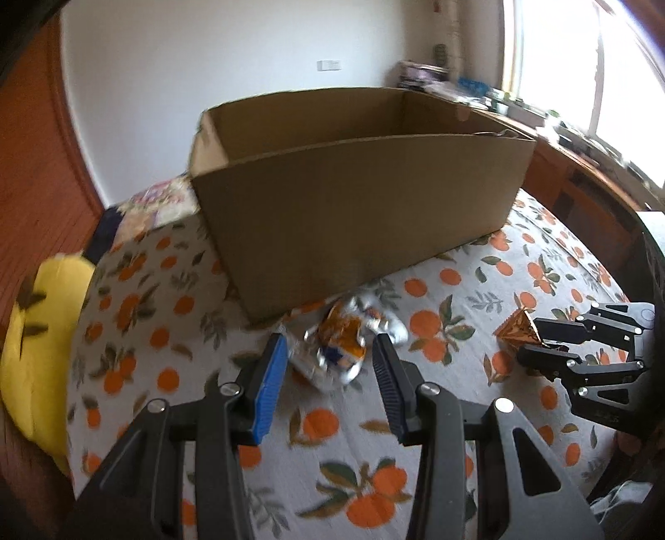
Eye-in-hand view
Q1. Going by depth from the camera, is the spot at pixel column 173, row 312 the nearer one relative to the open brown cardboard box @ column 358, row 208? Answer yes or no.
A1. No

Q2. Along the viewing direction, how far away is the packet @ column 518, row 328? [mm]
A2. About 161 mm.

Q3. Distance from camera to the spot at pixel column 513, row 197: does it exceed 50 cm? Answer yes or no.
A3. No

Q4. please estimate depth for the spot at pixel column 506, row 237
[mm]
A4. 250 mm, roughly.

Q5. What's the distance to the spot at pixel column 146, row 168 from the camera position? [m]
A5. The camera is 1.398 m from the spot at pixel column 146, row 168.

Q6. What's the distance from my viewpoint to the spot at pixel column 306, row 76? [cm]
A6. That's 142.3 cm.

